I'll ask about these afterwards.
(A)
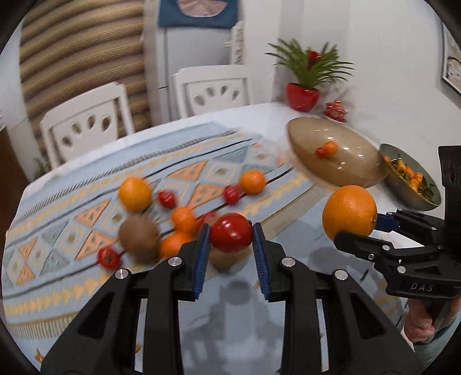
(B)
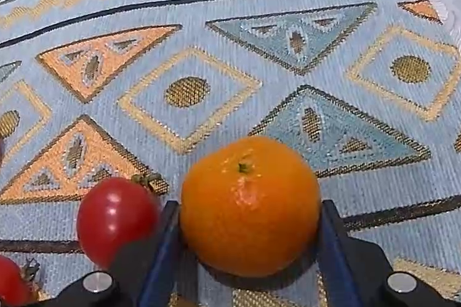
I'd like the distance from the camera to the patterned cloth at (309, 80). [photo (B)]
0.161 m
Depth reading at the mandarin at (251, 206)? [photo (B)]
0.100 m
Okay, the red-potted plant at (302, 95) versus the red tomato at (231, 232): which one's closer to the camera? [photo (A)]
The red tomato
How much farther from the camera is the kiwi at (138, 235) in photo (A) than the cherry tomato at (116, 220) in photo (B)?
0.070 m
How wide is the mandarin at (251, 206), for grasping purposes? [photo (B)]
0.040 m
